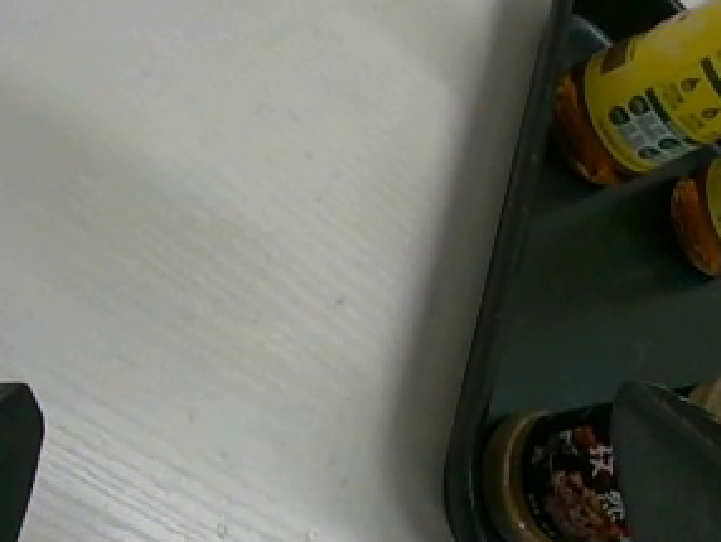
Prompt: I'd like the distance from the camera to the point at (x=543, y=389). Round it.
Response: Measured from the camera, the point at (x=543, y=389) is 0.30 metres away.

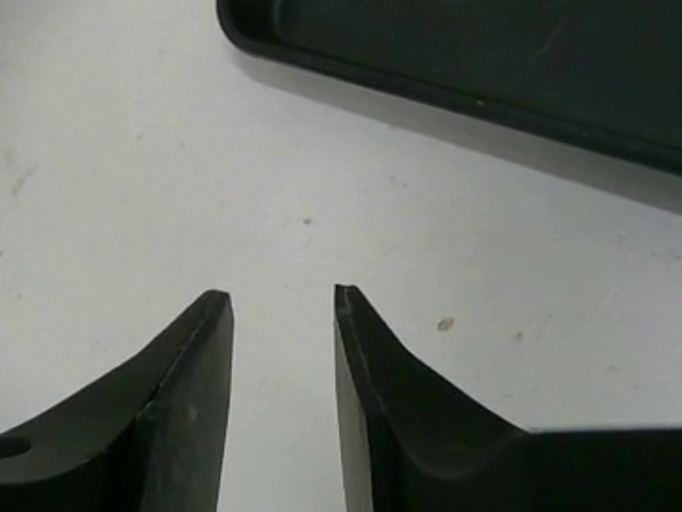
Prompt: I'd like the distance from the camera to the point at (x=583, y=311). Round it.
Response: Measured from the camera, the point at (x=583, y=311) is 0.23 metres away.

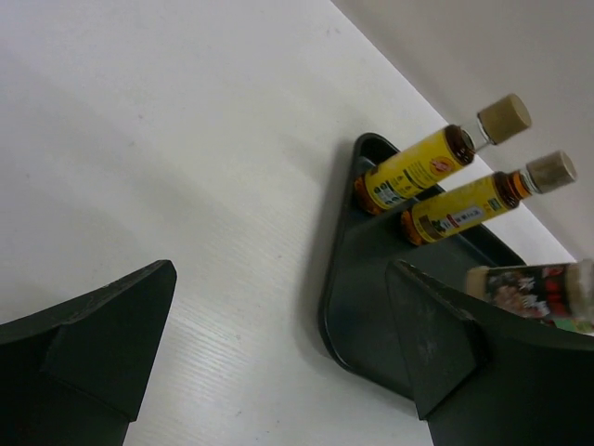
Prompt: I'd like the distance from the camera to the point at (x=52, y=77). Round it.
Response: Measured from the camera, the point at (x=52, y=77) is 0.22 metres away.

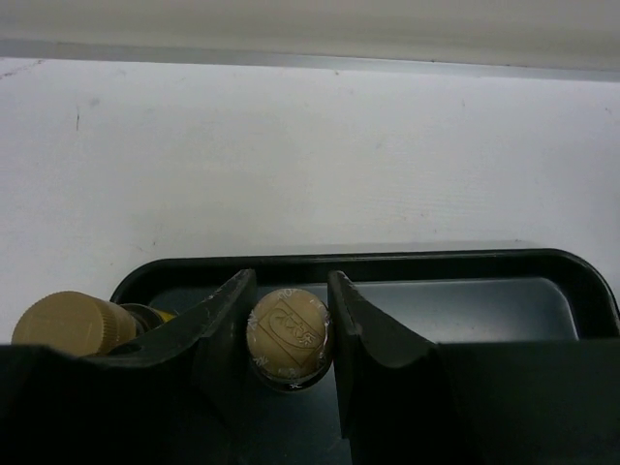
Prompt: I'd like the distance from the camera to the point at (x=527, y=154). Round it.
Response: Measured from the camera, the point at (x=527, y=154) is 0.32 metres away.

